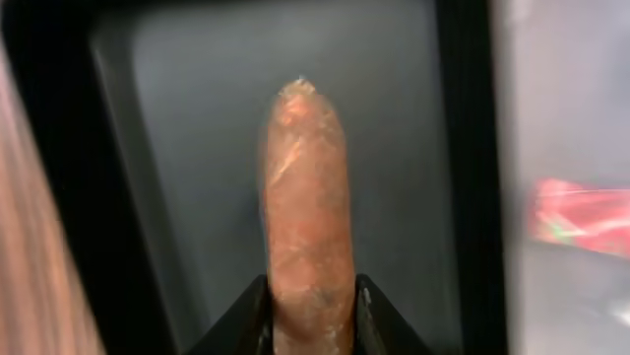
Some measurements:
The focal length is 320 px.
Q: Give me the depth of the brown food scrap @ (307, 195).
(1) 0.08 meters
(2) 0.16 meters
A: 1
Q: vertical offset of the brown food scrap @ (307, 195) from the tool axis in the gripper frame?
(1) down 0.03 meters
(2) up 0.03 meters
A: 2
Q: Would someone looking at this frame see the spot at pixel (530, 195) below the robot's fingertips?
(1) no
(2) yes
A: 1
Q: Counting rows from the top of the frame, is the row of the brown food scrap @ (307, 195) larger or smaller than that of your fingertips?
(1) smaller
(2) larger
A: 1
